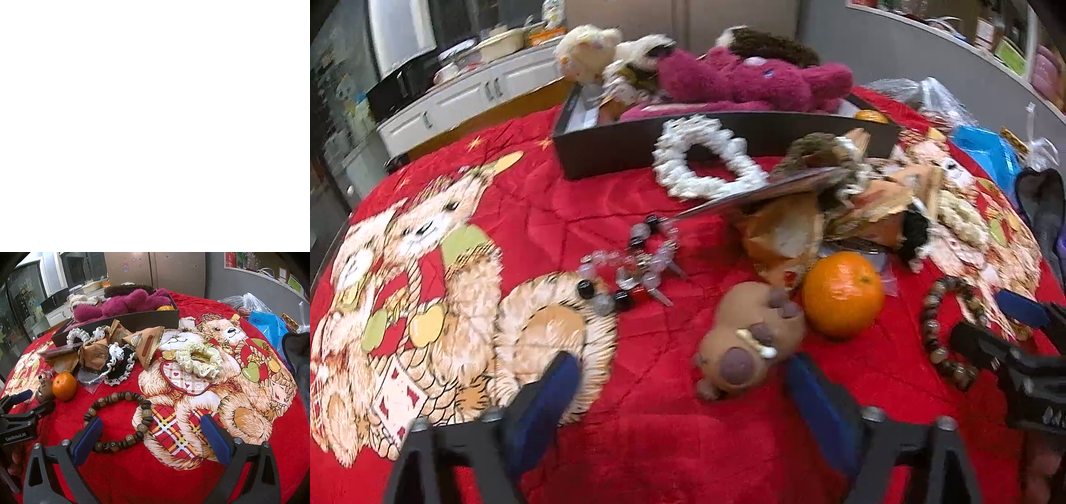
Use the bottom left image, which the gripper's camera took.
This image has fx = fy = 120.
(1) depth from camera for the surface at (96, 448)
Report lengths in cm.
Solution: about 9.2 centimetres
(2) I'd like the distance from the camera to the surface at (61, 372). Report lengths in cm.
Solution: about 14.4 centimetres
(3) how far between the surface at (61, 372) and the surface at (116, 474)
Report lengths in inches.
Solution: about 6.3 inches
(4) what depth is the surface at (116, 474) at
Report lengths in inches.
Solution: about 3.2 inches
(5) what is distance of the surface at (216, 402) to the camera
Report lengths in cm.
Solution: about 11.4 centimetres
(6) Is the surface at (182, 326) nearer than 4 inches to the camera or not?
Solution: no
